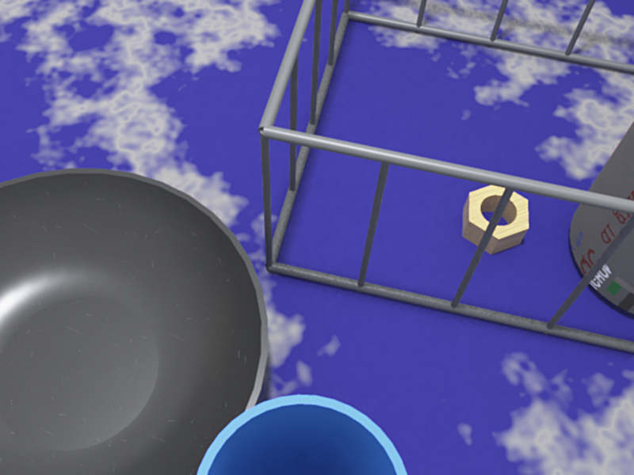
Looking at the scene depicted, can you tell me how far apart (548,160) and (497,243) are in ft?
0.262

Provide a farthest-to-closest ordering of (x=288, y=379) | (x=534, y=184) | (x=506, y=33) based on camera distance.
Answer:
1. (x=506, y=33)
2. (x=288, y=379)
3. (x=534, y=184)

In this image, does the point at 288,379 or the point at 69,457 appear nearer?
the point at 69,457

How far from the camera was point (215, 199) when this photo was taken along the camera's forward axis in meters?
0.402

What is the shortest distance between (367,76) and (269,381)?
212mm

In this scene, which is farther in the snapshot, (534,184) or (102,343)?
(102,343)

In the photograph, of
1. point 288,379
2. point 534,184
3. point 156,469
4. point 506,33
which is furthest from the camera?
point 506,33

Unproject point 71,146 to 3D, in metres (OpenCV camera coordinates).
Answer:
(-0.145, -0.054, 0.417)

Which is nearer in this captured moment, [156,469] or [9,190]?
[156,469]

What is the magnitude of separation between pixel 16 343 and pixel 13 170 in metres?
0.111

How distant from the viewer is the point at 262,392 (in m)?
0.346

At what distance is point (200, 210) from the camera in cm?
34.9

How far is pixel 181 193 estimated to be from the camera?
0.354 m

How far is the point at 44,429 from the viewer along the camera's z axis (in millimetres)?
328

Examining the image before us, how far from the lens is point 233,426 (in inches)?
8.90

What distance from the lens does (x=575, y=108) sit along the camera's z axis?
448 mm

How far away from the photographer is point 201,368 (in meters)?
0.341

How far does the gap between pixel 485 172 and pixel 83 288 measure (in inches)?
8.43

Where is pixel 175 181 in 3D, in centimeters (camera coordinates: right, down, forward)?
(-8.1, -3.2, 40.7)

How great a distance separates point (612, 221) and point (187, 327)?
0.705 ft

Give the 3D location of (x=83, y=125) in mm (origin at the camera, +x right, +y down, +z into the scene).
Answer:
(-140, -67, 426)

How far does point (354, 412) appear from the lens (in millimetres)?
230

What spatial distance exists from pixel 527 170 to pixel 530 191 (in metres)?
0.158
